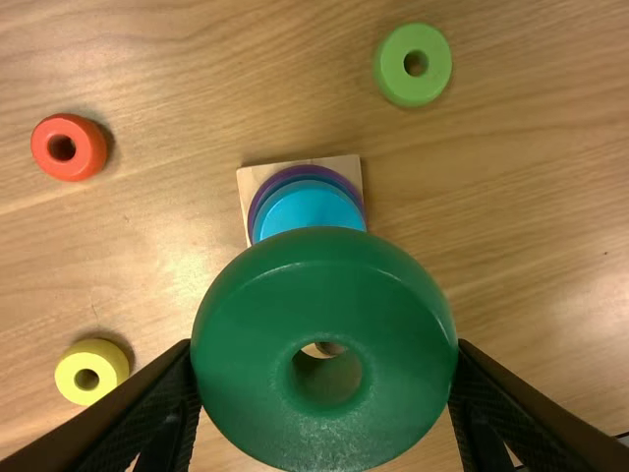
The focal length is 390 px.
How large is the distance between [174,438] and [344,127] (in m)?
0.242

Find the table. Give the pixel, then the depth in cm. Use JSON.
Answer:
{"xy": [178, 59], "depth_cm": 25.6}

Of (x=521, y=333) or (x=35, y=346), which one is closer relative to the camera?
(x=35, y=346)

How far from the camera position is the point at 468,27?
0.882 feet

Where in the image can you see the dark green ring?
(393, 296)

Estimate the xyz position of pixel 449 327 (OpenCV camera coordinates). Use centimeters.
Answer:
(2.6, 1.8, 7.5)

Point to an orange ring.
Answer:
(69, 147)

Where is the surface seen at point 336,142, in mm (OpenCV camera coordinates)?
(13, -66, 277)

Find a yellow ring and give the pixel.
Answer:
(91, 372)

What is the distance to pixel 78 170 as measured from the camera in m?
0.246

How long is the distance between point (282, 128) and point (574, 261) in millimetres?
259

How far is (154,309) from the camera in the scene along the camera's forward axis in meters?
0.289

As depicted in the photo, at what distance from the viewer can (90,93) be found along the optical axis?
25.5 centimetres

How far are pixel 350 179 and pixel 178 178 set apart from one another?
4.78 inches

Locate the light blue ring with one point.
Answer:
(310, 206)

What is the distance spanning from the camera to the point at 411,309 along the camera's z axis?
72mm

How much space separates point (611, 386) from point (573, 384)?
3.7cm

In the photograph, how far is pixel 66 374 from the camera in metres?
0.272

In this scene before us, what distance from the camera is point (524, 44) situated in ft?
0.902

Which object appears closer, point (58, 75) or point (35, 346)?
point (58, 75)

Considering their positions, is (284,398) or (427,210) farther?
(427,210)

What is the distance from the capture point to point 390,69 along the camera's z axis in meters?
0.250
